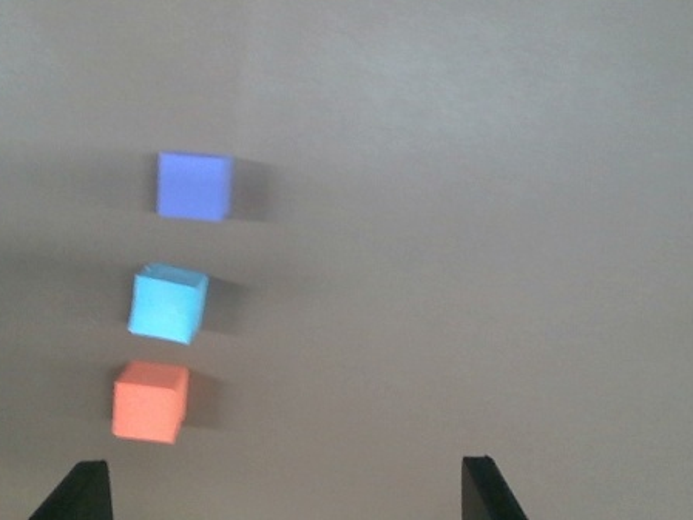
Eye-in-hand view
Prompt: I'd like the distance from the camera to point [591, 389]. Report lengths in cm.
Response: 68.5 cm

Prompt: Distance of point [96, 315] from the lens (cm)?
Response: 64.9 cm

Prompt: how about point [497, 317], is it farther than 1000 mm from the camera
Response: No

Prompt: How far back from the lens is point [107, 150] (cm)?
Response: 60.6 cm

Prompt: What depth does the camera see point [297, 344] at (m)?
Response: 0.663 m

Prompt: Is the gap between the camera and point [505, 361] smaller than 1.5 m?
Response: Yes

